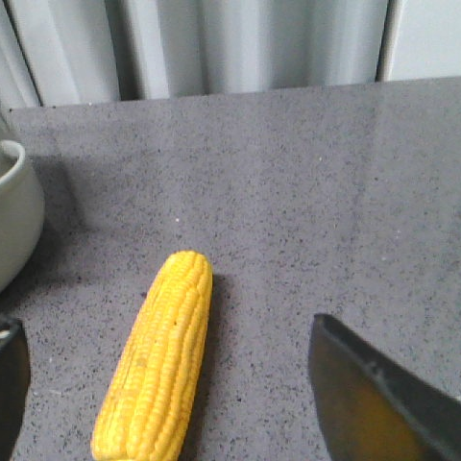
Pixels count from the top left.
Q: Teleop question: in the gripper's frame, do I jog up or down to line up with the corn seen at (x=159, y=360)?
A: down
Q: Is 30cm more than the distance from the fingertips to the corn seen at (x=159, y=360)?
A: yes
